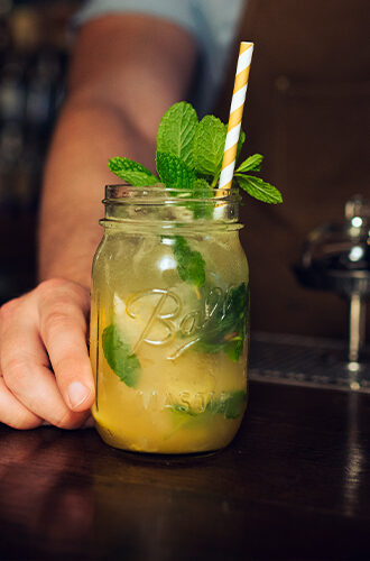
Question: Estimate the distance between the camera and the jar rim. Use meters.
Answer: 0.580 m.

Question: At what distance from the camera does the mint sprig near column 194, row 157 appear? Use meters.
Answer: 0.596 m.

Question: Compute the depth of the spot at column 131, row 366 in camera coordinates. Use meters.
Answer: 0.582 m.

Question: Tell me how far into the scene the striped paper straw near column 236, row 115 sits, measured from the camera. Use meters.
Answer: 0.584 m.

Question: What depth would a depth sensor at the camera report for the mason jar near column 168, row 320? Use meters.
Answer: 0.576 m.

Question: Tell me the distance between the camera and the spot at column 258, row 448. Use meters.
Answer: 0.617 m.

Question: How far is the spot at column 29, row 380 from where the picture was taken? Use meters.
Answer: 0.626 m.

